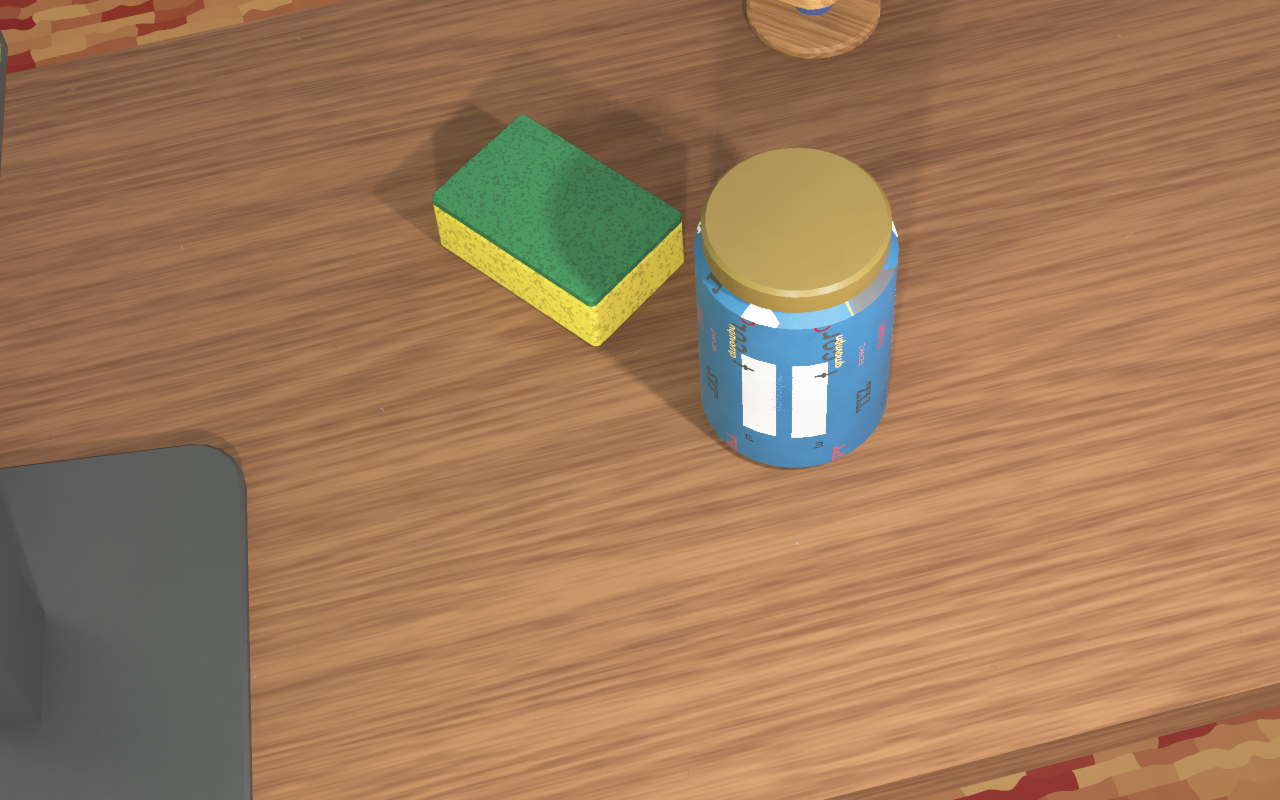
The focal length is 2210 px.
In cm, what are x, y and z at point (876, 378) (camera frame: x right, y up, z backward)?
(10.6, 1.0, -99.2)

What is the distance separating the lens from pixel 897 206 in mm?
1111

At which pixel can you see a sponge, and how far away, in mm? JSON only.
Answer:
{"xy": [559, 229], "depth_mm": 1064}

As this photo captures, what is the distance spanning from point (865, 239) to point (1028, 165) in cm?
22.4

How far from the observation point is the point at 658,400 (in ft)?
3.45

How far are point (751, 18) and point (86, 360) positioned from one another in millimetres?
391

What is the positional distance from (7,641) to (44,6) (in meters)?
1.68

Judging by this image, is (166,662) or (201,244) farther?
(201,244)

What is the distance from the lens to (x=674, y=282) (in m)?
1.09

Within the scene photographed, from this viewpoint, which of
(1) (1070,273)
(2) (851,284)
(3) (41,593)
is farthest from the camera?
(1) (1070,273)

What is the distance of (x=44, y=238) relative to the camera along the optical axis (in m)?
1.13

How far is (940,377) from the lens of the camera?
3.452ft

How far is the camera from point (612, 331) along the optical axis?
107.3 cm

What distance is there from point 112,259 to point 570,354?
243 millimetres

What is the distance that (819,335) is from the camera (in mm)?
935

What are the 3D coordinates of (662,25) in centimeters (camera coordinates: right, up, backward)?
(1.2, 20.2, -118.8)

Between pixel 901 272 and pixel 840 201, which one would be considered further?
pixel 901 272

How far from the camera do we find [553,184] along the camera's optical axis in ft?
3.54
